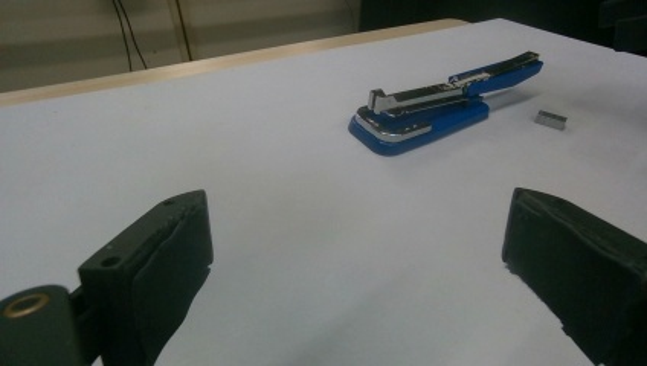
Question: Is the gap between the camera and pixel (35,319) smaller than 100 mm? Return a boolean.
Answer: True

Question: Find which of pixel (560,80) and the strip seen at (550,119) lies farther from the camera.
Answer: Pixel (560,80)

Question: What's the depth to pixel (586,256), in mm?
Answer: ~69 mm

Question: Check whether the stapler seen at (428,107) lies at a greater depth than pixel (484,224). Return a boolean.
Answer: True

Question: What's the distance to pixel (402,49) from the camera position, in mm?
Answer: ~448 mm

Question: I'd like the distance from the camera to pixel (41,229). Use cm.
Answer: ~19.5 cm

